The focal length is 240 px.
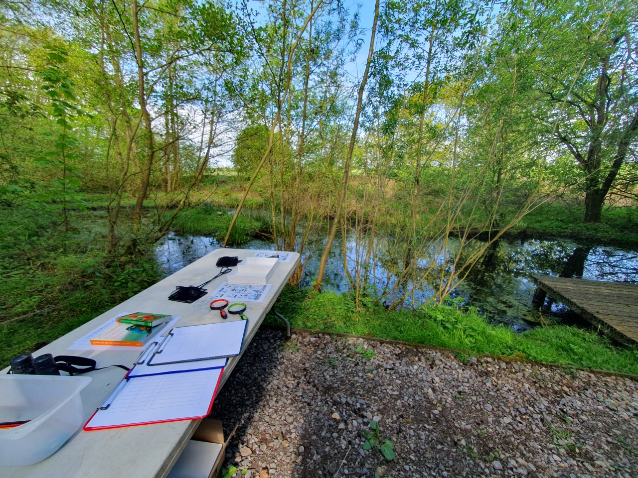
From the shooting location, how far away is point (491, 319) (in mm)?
3414

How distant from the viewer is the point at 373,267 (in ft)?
10.5

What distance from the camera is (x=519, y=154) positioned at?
258 cm

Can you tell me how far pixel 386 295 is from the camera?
294cm

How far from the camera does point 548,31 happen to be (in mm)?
2223

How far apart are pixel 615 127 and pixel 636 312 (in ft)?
17.3

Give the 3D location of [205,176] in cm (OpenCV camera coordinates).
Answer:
(-203, -111, 420)

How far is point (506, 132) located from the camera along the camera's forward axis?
239 cm

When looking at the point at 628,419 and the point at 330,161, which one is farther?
the point at 330,161

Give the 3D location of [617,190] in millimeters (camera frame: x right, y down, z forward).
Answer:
(9194, -1482, 7270)

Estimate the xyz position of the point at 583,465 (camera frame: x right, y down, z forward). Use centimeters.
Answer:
(149, 127, 132)

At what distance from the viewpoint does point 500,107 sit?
2275 millimetres

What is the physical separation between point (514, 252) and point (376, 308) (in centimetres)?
610

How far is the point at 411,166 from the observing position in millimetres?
2789

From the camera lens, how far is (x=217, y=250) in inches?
94.6

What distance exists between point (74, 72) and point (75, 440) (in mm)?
3849

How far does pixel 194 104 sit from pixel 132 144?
1.01m

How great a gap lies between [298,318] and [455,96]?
2.88 meters

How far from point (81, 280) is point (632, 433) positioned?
4981 millimetres

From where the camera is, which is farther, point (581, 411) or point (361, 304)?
point (361, 304)

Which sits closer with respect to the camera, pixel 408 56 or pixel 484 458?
pixel 484 458

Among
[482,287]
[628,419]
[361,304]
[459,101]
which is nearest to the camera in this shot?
[628,419]

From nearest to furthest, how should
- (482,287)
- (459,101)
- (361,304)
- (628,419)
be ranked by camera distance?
1. (628,419)
2. (459,101)
3. (361,304)
4. (482,287)
